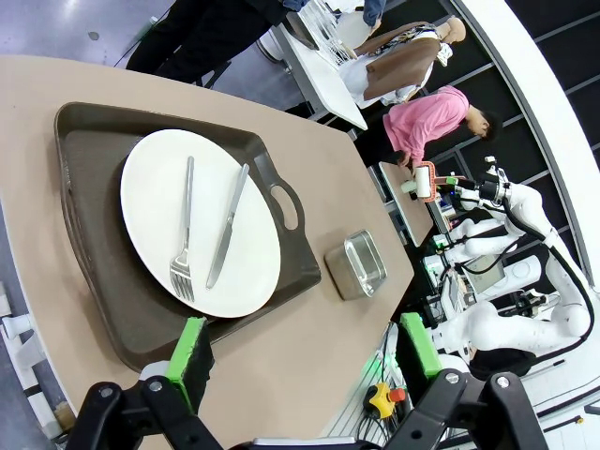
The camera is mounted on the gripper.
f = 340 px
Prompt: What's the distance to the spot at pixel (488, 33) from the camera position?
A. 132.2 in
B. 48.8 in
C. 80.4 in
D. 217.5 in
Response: A

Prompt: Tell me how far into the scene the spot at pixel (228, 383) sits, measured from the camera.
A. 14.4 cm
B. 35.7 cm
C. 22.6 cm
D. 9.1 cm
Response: B

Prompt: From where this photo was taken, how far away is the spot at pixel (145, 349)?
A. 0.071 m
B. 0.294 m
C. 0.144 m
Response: B

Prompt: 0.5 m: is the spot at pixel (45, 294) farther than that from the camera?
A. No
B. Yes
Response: A

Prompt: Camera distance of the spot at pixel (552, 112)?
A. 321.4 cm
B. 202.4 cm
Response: A

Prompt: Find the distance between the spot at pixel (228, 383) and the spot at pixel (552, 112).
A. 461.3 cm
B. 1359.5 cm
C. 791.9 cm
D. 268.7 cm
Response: A

